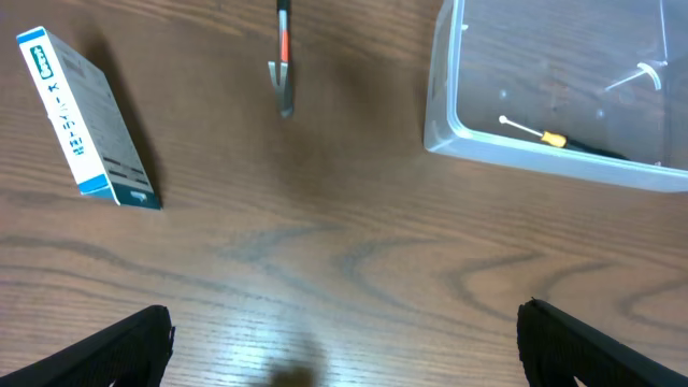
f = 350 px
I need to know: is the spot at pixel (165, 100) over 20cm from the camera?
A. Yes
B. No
A.
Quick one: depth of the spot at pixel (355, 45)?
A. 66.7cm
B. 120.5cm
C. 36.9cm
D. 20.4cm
C.
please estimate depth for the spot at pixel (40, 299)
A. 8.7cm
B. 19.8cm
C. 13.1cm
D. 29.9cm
D.
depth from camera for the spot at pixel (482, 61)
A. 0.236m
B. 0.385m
B.
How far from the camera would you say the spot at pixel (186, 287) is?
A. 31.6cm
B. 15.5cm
A.
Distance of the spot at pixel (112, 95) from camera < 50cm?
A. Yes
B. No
A.
